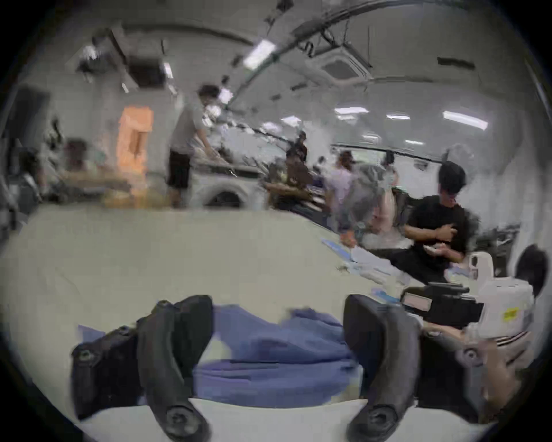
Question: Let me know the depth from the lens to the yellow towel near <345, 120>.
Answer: not in the image

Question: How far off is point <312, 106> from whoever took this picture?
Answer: 5945 mm

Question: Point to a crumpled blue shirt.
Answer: <277, 350>

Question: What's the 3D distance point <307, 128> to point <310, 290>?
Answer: 7122 mm

